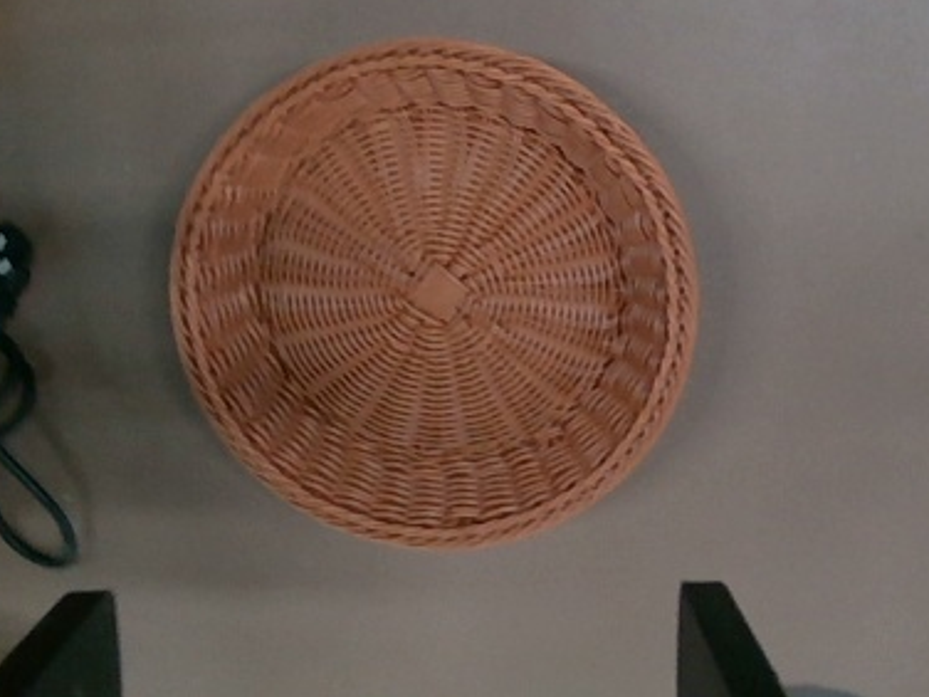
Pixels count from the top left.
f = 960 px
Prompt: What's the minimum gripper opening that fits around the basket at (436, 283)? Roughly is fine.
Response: 29 cm.

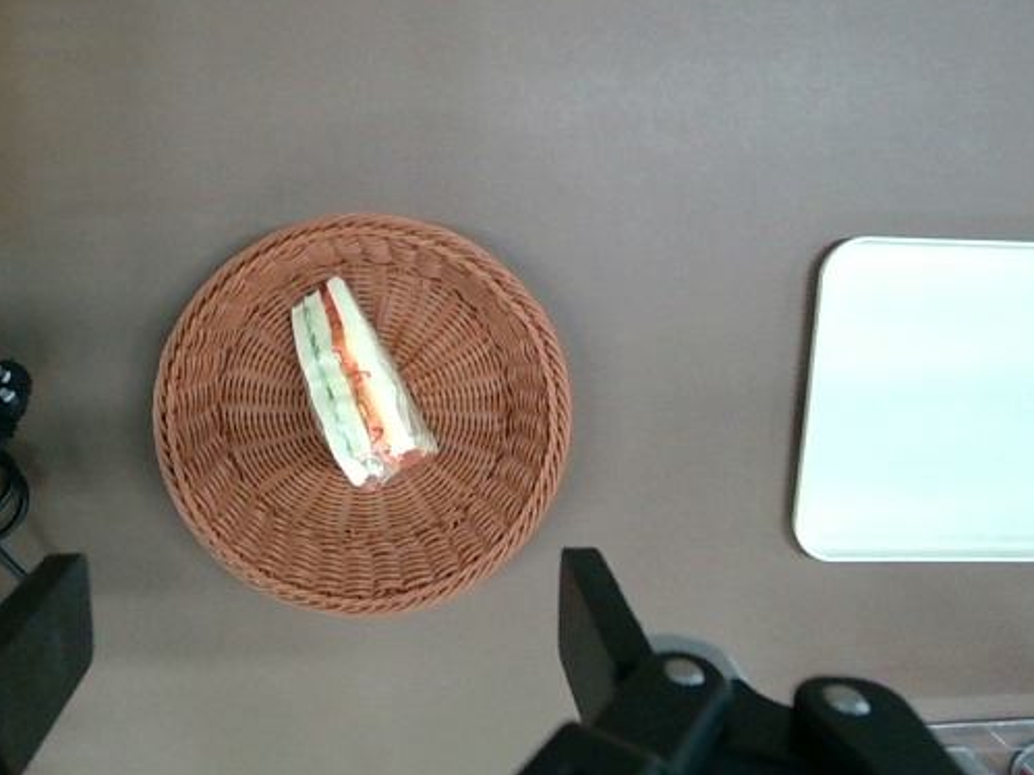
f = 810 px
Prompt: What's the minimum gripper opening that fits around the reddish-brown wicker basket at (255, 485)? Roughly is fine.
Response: 29 cm.

